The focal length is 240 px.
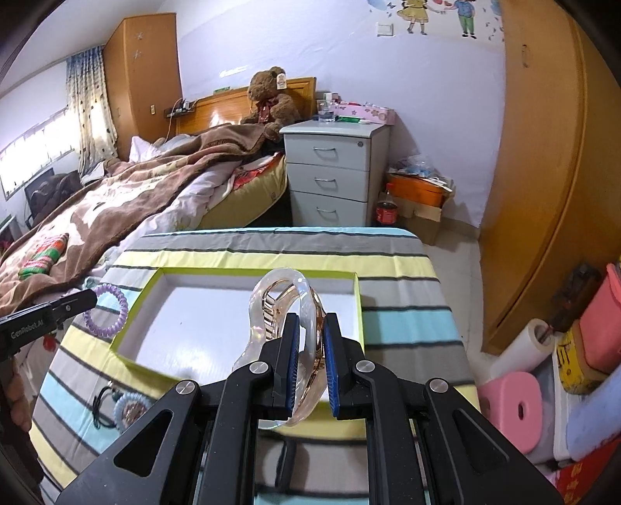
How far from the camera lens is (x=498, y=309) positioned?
2.022 feet

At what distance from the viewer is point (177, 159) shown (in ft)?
3.600

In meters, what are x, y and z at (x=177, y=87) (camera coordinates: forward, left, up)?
(1.569, 1.254, 1.654)

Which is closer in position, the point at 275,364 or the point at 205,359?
the point at 275,364

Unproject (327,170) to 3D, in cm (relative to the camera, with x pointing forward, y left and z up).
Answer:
(97.0, -7.9, 38.7)

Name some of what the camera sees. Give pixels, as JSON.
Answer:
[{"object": "pink stool", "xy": [512, 407]}]

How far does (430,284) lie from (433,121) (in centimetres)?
114.9

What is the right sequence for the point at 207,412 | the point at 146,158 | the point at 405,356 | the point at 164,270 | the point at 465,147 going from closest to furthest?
the point at 207,412, the point at 405,356, the point at 164,270, the point at 465,147, the point at 146,158

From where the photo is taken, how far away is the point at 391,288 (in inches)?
11.73

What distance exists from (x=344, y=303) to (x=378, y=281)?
2.43 inches

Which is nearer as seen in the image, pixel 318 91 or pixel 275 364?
pixel 275 364

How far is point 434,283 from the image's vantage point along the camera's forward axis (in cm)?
29.7

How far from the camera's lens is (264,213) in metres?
1.096

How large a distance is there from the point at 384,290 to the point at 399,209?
0.916 meters

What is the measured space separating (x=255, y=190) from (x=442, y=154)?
1000 mm

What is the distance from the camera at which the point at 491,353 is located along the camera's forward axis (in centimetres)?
65.0

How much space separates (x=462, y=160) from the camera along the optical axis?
3.362ft

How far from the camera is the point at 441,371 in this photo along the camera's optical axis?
7.88 inches
